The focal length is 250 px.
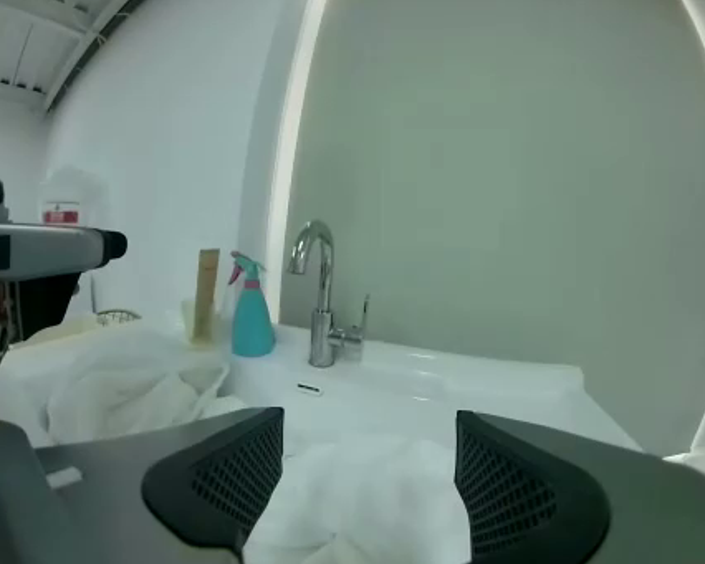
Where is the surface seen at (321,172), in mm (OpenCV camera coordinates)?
(-85, -299, 658)

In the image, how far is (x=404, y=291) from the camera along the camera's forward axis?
0.61 meters

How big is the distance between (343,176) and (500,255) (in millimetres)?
443

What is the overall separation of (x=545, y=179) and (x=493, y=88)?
0.27 metres

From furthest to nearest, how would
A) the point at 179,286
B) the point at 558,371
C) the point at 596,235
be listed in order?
1. the point at 179,286
2. the point at 596,235
3. the point at 558,371

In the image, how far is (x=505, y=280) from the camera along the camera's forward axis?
0.53m

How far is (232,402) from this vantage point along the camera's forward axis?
1.221 feet

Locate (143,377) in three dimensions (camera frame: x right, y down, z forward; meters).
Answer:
(-0.320, 0.142, 0.306)

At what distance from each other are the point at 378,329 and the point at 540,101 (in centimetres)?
73.5

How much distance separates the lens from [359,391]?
0.40 m

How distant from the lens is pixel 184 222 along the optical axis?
637 mm

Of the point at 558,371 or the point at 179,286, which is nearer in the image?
the point at 558,371

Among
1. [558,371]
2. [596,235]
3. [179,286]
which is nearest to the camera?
[558,371]

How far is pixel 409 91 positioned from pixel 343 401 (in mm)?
741

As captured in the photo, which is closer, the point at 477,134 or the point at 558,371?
the point at 558,371

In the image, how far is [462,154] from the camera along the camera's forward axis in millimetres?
542

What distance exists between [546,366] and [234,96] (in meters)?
0.98

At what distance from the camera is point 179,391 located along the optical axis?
0.34 m

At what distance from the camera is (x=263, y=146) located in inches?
23.28

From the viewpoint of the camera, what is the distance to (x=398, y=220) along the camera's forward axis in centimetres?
60.3

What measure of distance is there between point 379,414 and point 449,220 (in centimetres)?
45.1

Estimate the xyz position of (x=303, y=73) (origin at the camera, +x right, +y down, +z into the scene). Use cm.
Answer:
(-15.7, -64.6, 64.9)

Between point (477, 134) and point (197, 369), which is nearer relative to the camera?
point (197, 369)
